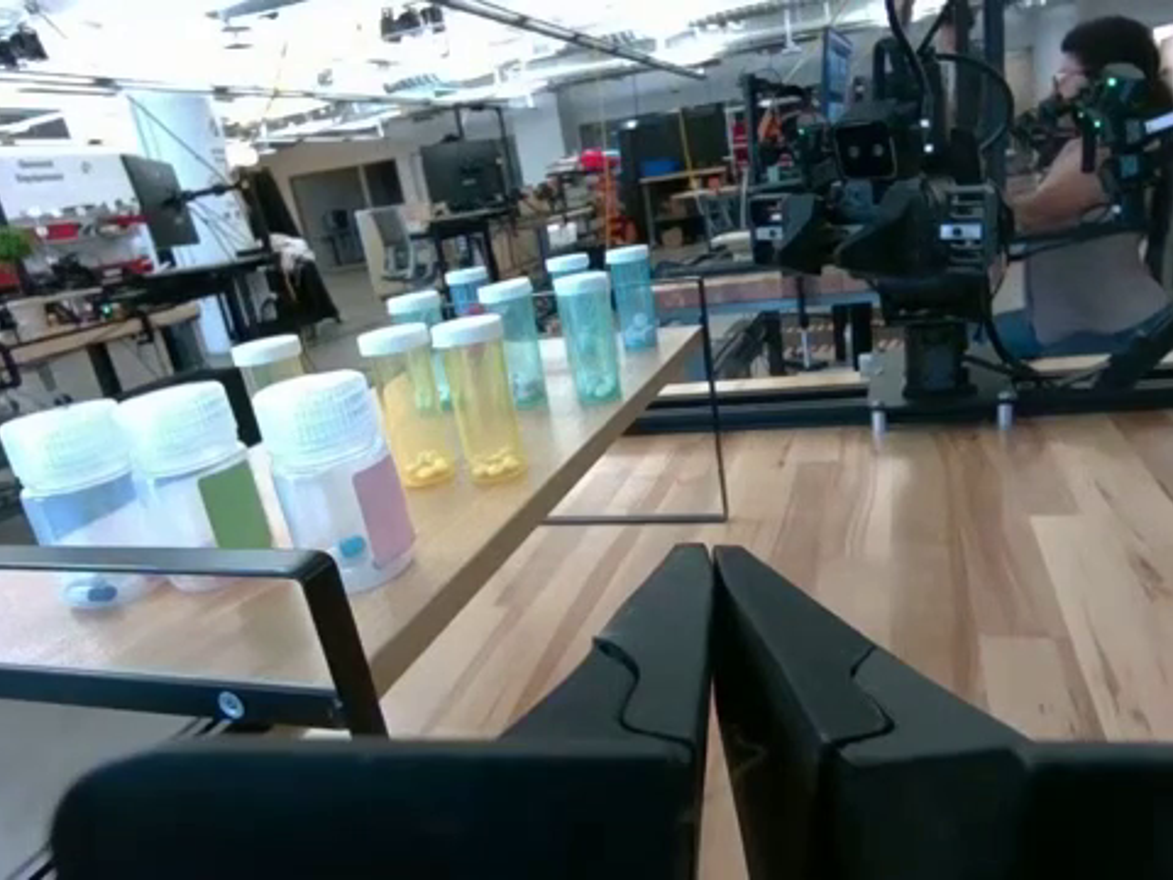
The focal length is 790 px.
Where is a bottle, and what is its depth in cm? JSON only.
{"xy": [316, 411], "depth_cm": 22.6}
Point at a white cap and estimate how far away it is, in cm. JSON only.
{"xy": [67, 448], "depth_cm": 23.5}
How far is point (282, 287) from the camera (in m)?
4.601
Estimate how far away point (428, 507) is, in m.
0.290
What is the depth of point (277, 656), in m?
0.203
